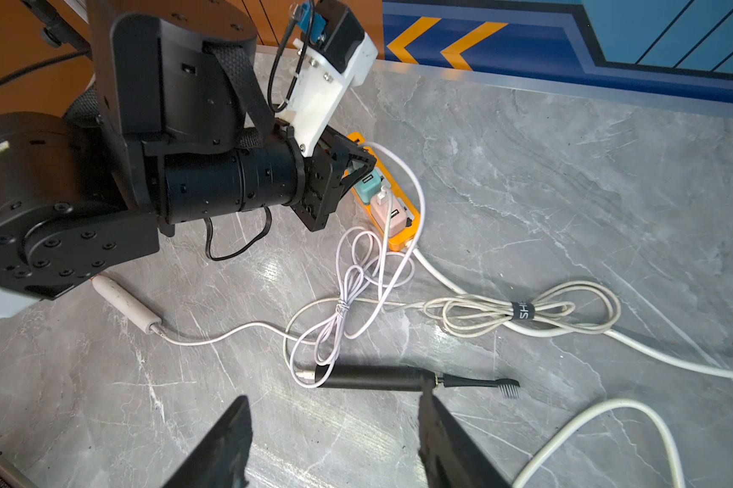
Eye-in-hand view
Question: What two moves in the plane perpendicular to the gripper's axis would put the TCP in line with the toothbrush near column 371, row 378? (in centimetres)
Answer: 3.8 centimetres right and 18.1 centimetres down

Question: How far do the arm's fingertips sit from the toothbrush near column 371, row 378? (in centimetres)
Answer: 24.9 centimetres

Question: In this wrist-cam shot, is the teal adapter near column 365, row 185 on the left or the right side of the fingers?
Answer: Right

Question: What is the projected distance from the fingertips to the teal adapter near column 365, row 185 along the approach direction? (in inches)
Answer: 10.1 inches

